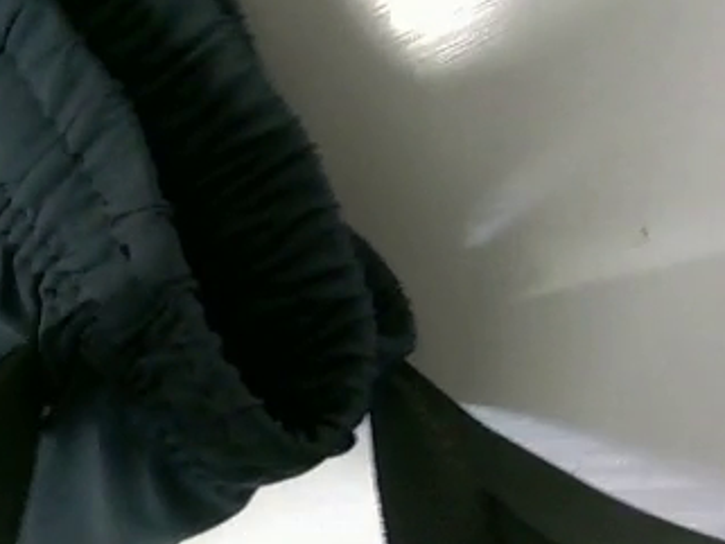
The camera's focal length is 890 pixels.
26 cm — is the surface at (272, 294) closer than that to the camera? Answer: Yes
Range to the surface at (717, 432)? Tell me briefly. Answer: From the lens, the surface at (717, 432) is about 13.2 cm away.
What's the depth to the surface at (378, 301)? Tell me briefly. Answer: The camera sees the surface at (378, 301) at a depth of 13.3 cm.
